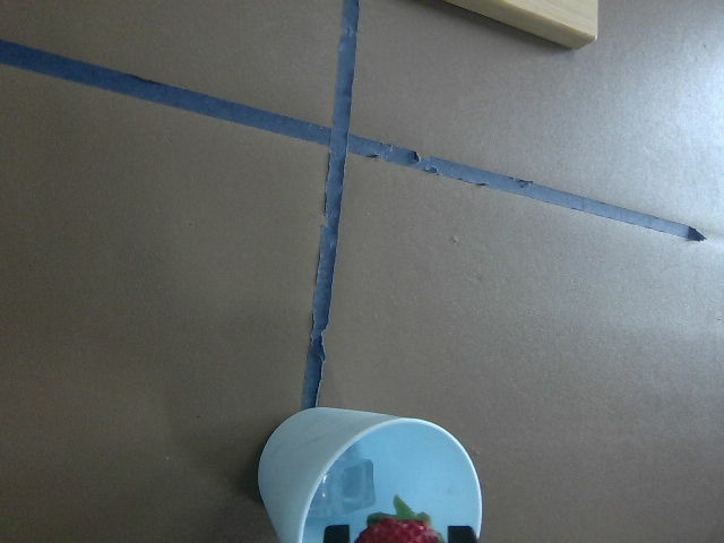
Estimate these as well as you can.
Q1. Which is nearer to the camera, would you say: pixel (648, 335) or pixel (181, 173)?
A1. pixel (181, 173)

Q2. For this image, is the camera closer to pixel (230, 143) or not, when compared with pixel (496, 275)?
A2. yes

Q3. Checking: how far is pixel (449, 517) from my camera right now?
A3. 9 inches

